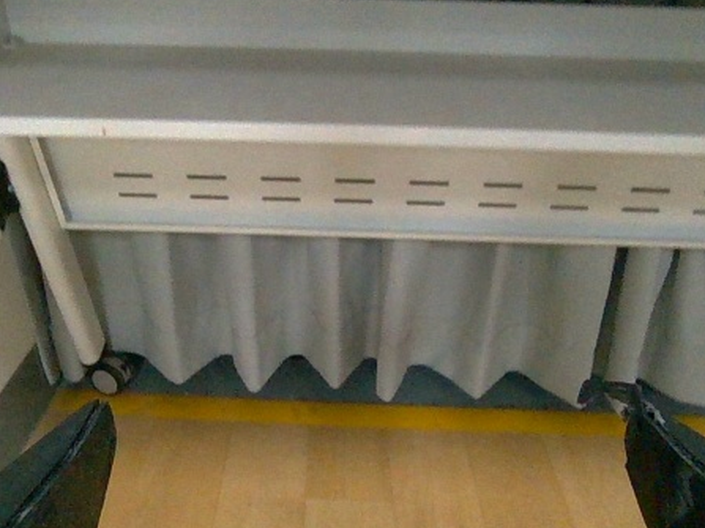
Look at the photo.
Tell me how much more distant the point at (365, 489) is than the point at (669, 429).
(A) 150.6cm
(B) 73.0cm
(C) 35.4cm
(D) 17.2cm
B

Is the point at (261, 208) more remote from the camera than the point at (701, 495)?
(A) No
(B) Yes
B

Say the depth of the point at (448, 372).
(A) 100.1cm
(B) 46.2cm
A

From the camera, how far is the point at (259, 468)?
(A) 18.4cm
(B) 83.1cm
(C) 39.1cm
B

Tell me how far into the scene the point at (90, 350) sits, measured from the camera.
(A) 30.1cm
(B) 17.6cm
(C) 51.6cm
(D) 88.5cm
D

